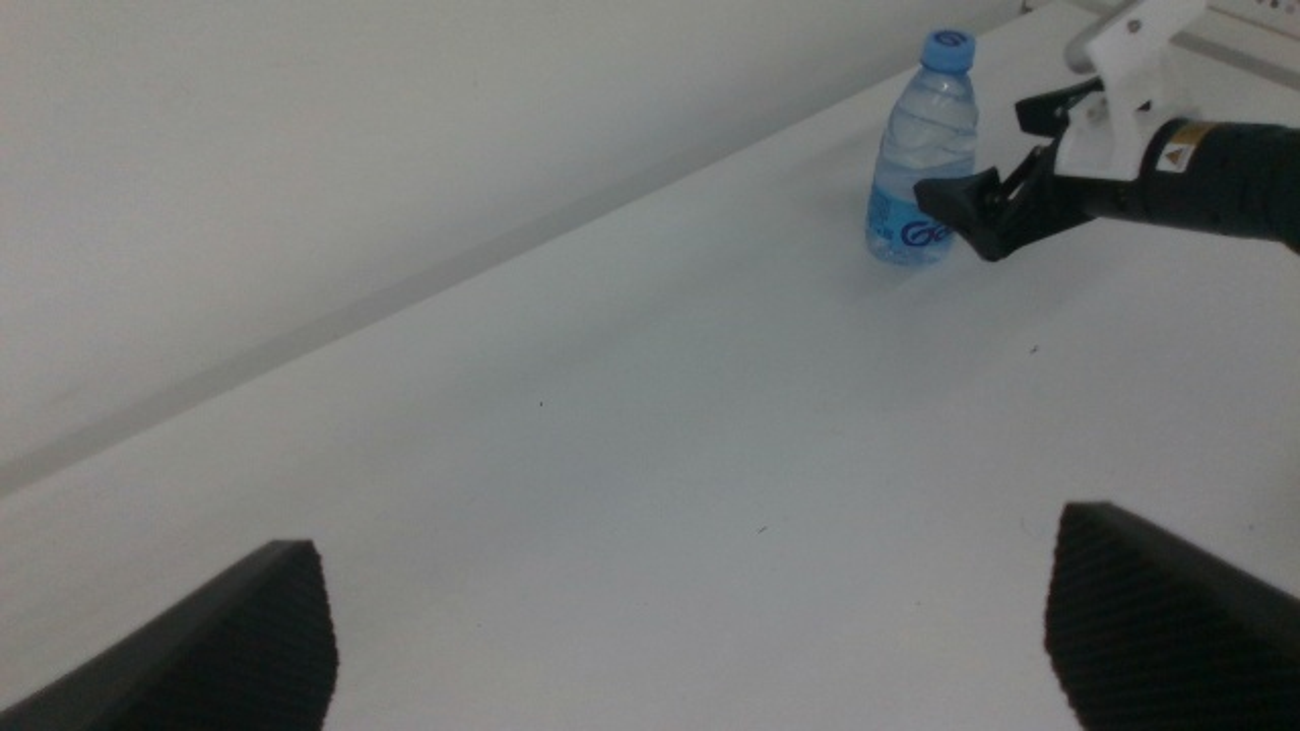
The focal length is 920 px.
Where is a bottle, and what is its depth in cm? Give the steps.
Pixel: (927, 145)
Edge pixels: (882, 138), (973, 157)
Span in the image = √((973 - 882)² + (157 - 138)²) = 93 px
Actual span ≈ 6.0 cm
Depth = focal length × actual span / span in the image = 920 × 6.0 / 93 = 59.4 cm
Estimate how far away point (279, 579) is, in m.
0.104
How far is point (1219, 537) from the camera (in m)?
0.489
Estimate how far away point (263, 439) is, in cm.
56.1
